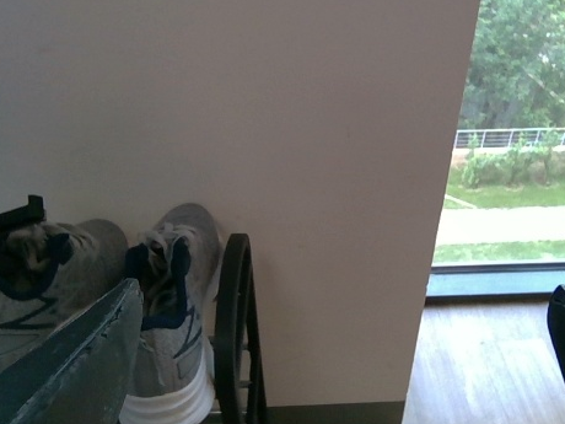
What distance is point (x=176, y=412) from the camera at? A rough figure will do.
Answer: 38 centimeters
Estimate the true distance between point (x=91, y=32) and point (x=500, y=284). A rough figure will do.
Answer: 112 centimeters
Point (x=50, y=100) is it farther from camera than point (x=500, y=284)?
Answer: no
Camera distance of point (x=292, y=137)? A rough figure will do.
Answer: 54 centimeters
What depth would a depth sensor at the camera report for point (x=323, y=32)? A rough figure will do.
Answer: 48 centimeters
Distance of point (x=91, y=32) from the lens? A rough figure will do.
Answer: 48 centimeters
